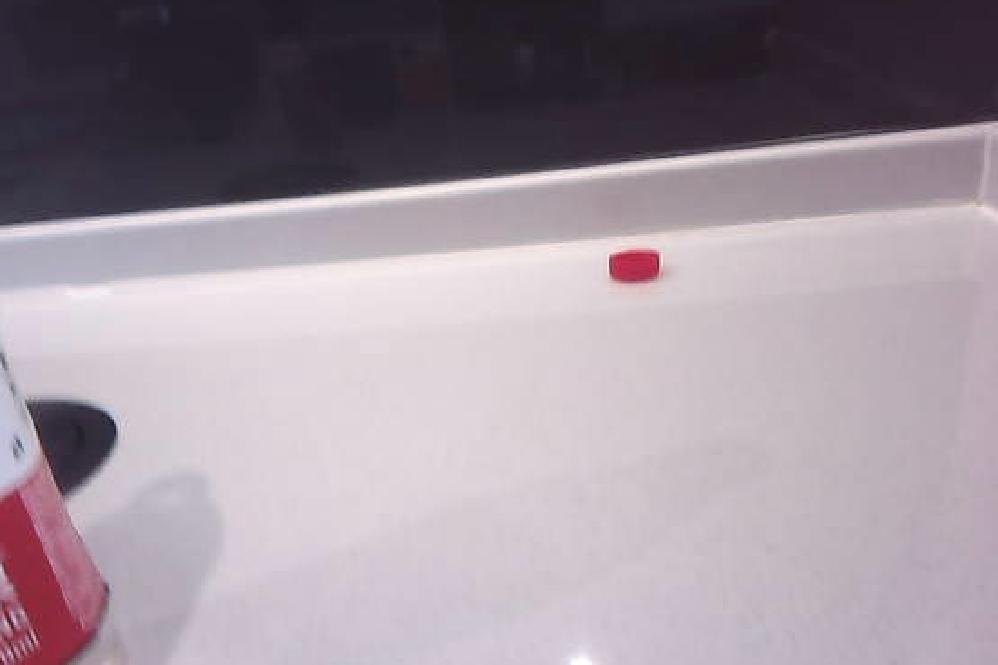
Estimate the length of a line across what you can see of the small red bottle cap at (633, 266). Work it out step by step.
Physical size ≈ 3.5 cm
Edges: (607, 266), (662, 266)
Size in pixels = 662 - 607 = 55 px
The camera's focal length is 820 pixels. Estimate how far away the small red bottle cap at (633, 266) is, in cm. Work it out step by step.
Depth = focal length × physical size / size in pixels = 820 × 3.5 / 55 = 52.2 cm
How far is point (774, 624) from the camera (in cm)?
25.5
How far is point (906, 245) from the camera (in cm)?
55.1
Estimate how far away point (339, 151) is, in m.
0.644
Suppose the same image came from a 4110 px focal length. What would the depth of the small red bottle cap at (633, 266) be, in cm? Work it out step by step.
Depth = focal length × physical size / size in pixels = 4110 × 3.5 / 55 = 261.5 cm
